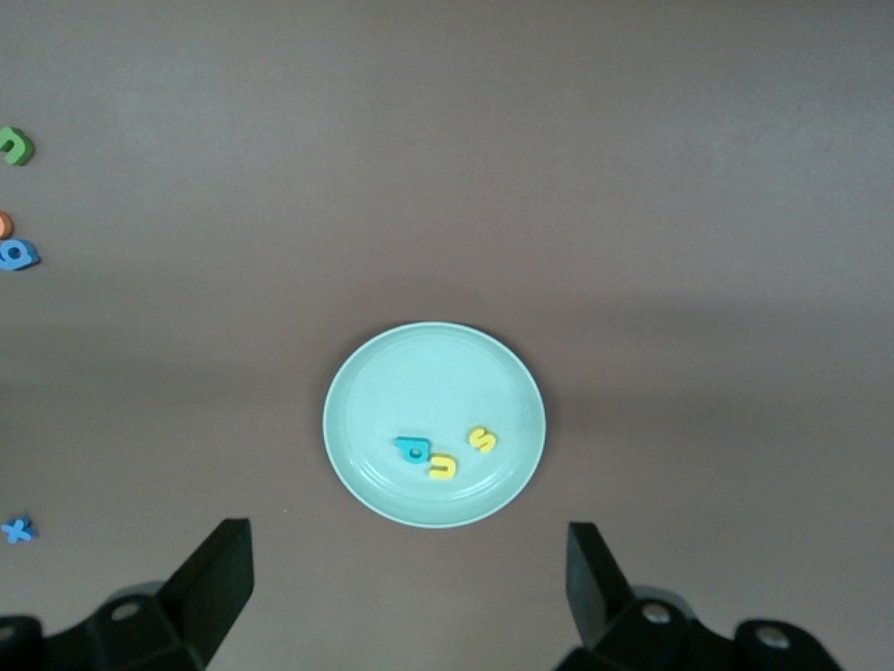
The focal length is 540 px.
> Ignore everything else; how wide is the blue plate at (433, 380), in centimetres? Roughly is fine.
20
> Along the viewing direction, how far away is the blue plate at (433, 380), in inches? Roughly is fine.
19
